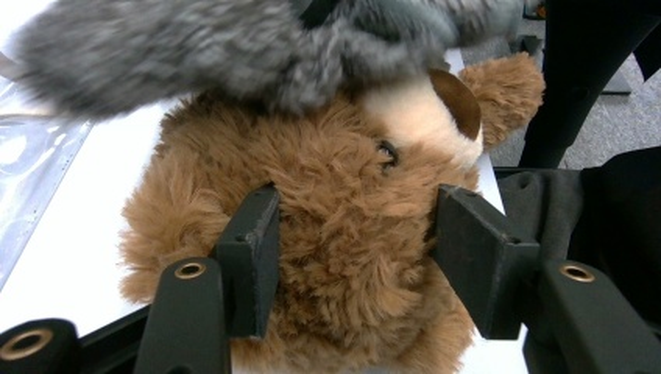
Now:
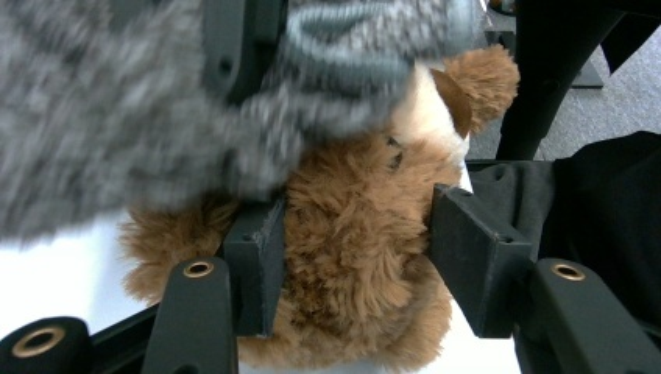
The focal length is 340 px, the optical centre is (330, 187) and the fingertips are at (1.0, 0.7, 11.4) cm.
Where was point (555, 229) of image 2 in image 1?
[584, 241]
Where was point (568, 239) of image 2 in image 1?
[598, 250]
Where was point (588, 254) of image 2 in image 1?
[619, 266]
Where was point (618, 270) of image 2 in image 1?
[652, 285]
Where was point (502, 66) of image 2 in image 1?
[529, 72]
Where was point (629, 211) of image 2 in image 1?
out of view
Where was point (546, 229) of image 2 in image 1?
[574, 240]
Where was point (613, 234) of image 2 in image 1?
[647, 247]
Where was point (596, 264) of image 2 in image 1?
[626, 275]
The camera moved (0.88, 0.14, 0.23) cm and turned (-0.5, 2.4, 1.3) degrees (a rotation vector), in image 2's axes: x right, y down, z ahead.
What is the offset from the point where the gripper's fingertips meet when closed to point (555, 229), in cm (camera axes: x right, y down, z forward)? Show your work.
Same point in image 1: (584, 241)
Lens distortion: small
With the camera's turn undone = (584, 241) rotated by (0.5, -2.4, -1.3) degrees = (563, 231)
Disparity in x = 563 − 555 = 8 px, too small to triangulate
Depth by eye ≈ 28.9 cm
Right of the camera ≈ 19.4 cm
Down from the camera ≈ 3.7 cm
Offset = (right, down, depth) − fingertips = (19.4, 3.7, 28.9) − (1.0, 0.7, 11.4) = (18.4, 3.0, 17.5) cm
Between the fingers? no
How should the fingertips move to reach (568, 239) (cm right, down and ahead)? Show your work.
Same point in image 1: (598, 250)
Lens distortion: small
With the camera's turn undone = (598, 250) rotated by (0.5, -2.4, -1.3) degrees = (577, 239)
Disparity in x = 577 − 568 = 9 px, too small to triangulate
Depth by eye ≈ 27.3 cm
Right of the camera ≈ 19.3 cm
Down from the camera ≈ 4.2 cm
Offset = (right, down, depth) − fingertips = (19.3, 4.2, 27.3) − (1.0, 0.7, 11.4) = (18.3, 3.5, 15.9) cm
Between the fingers? no
